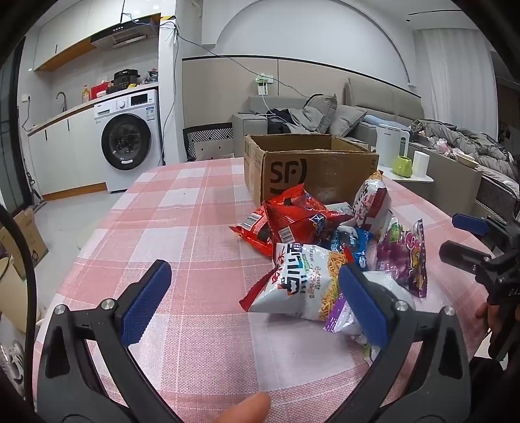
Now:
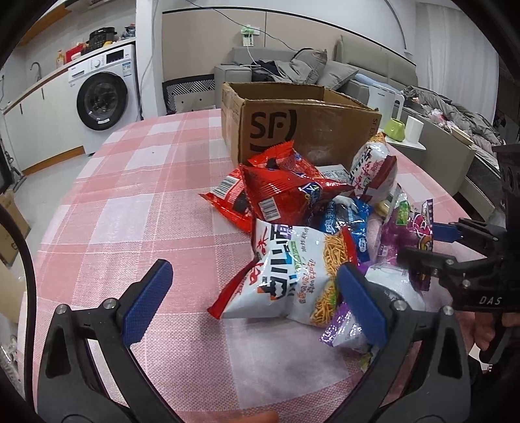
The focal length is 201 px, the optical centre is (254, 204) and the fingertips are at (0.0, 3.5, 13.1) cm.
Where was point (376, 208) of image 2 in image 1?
[376, 235]
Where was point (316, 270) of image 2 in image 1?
[321, 273]
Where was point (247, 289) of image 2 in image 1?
[270, 287]
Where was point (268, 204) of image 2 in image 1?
[285, 231]
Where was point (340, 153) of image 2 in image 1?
[345, 192]
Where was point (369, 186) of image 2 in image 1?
[367, 216]
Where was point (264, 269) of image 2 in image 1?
[282, 272]
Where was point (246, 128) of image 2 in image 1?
[267, 175]
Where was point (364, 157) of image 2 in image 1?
[362, 193]
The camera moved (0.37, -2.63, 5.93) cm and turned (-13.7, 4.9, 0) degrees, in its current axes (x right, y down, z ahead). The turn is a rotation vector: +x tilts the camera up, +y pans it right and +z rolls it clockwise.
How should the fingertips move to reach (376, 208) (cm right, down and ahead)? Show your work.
In image 1: (376, 235)
Lens distortion: too large to triangulate
Depth ≈ 24.7 cm
Right of the camera ≈ 17.2 cm
Down from the camera ≈ 0.5 cm
From the fingertips = (right, down, depth) − fingertips = (17.2, 0.5, 24.7) − (0.0, 3.5, 13.1) = (17.2, -3.0, 11.6) cm
Is that point where the fingertips would close? no
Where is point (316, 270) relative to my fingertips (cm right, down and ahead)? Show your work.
In image 1: (321, 273)
Lens distortion: small
With the camera's turn undone = (321, 273) rotated by (13.7, -4.9, 0) degrees = (300, 221)
Shift in y = 221 − 270 = -49 px
Pixels from centre = 221 − 204 = 17 px
Depth = (focal length × move down − pixels from centre × move ahead) ÷ shift = (201 × (-2.63) − 17 × 5.93) ÷ (-49) = (-528.63 − 100.81) ÷ (-49) = -629.44 ÷ (-49) = 12.8 cm
Right of the camera ≈ 4.3 cm
Down from the camera ≈ 4.5 cm
From the fingertips = (right, down, depth) − fingertips = (4.3, 4.5, 12.8) − (0.0, 3.5, 13.1) = (4.3, 1.0, -0.3) cm
Is that point where the fingertips would close? maybe
